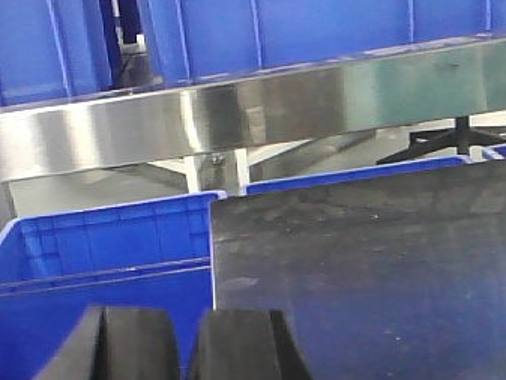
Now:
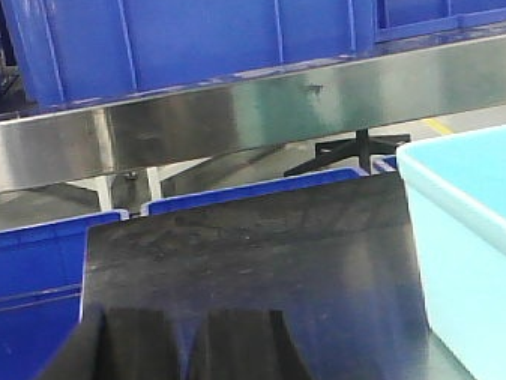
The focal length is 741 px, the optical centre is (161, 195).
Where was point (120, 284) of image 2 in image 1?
[249, 256]
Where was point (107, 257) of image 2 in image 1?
[233, 230]
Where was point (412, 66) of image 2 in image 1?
out of view
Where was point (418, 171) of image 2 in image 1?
out of view
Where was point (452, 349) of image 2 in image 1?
out of view
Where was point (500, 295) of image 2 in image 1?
out of view
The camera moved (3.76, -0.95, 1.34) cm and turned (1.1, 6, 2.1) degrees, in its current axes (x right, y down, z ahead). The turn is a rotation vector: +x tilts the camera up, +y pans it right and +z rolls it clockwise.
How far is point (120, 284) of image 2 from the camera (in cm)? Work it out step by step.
In image 1: (249, 256)
Lens distortion: small
With the camera's turn undone = (249, 256) rotated by (-1.1, -6, -2.1) degrees = (174, 268)
Parallax in x = 174 - 120 = 54 px
Pixels from centre = 174 - 161 = 13 px
Depth = (focal length * move right - pixels from centre * move ahead) / parallax = (741 * 3.76 - 13 * 1.34) / 54 = (2786.16 - 17.42) / 54 = 2768.74 / 54 = 51.3 cm
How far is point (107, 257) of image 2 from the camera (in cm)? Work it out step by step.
In image 1: (233, 230)
Lens distortion: small
With the camera's turn undone = (233, 230) rotated by (-1.1, -6, -2.1) degrees = (157, 243)
Parallax in x = 157 - 107 = 50 px
Pixels from centre = 157 - 161 = -4 px
Depth = (focal length * move right - pixels from centre * move ahead) / parallax = (741 * 3.76 - (-4) * 1.34) / 50 = (2786.16 - (-5.36)) / 50 = 2791.52 / 50 = 55.8 cm
